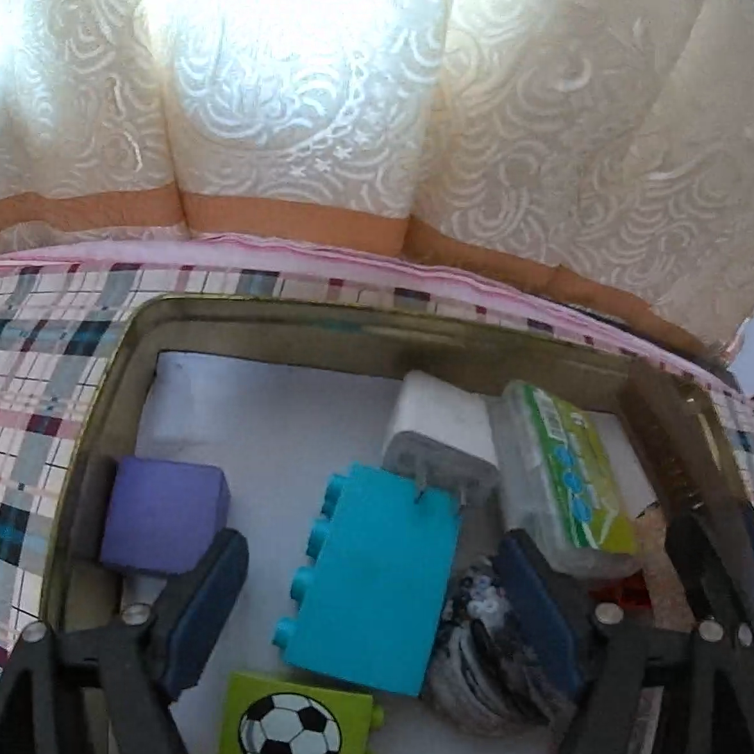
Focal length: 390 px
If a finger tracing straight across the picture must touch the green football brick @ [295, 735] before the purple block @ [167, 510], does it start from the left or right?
right
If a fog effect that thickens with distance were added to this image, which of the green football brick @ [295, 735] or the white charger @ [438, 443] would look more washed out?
the white charger
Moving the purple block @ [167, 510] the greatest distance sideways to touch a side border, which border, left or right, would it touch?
right
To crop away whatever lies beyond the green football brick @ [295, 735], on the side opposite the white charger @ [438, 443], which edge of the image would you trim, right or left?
left
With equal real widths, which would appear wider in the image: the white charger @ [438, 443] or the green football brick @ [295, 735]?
the green football brick
